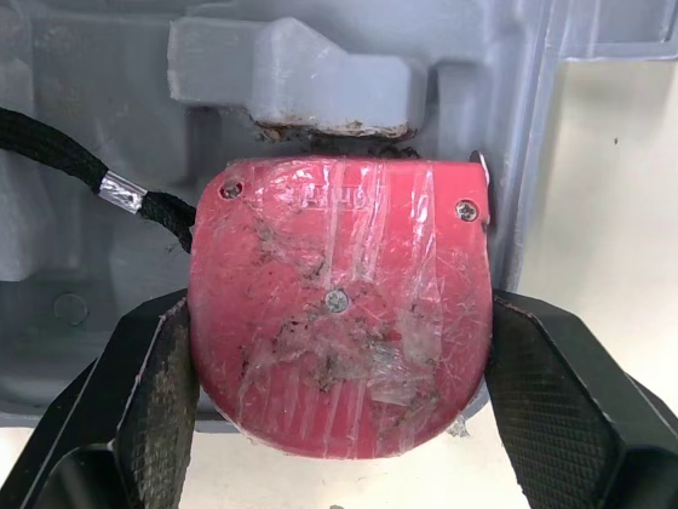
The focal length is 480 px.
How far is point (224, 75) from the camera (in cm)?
8.9
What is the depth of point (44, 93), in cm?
9.0
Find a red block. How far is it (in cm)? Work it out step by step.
Location: (340, 293)
Edge pixels: (190, 307), (490, 307)
Size in pixels = 490 - 190 = 300 px
True size ≈ 5.4 cm
Depth = focal length × true size / size in pixels = 480 × 5.4 / 300 = 8.6 cm
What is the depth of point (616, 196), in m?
0.109
